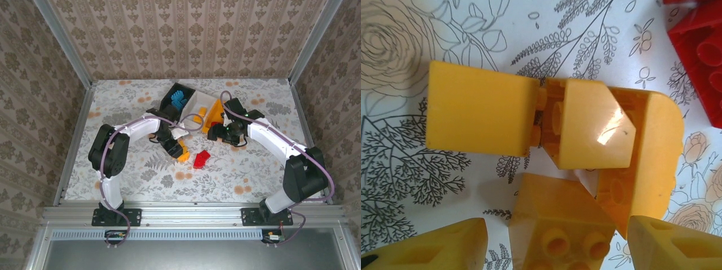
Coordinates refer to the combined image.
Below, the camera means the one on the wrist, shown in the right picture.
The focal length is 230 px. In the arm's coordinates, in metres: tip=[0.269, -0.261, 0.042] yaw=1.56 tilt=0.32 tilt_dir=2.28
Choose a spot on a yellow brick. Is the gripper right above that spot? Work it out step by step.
Yellow brick: at (560, 232)
Spot straight below the gripper: (557, 227)
Offset right in the picture ≈ -0.003 m
Offset up in the picture ≈ 0.007 m (measured parallel to the ground, though from here the point appears below the landing spot)
Picture right, in the arm's axes = (cos(yaw), sin(yaw)) = (cos(1.56), sin(1.56)) = (0.011, 1.000)
Picture up, in the arm's axes = (-sin(yaw), cos(yaw)) = (-1.000, 0.011)
Move = offset right * picture right + offset up * picture up = -0.003 * (0.011, 1.000) + 0.007 * (-1.000, 0.011) = (-0.007, -0.003) m
New position = tip + move = (0.269, -0.261) + (-0.007, -0.003) = (0.262, -0.264) m
Distance to move = sqrt((-0.007)^2 + (-0.003)^2) = 0.008 m
Lined up (within 0.02 m)? 0.008 < 0.02, so yes
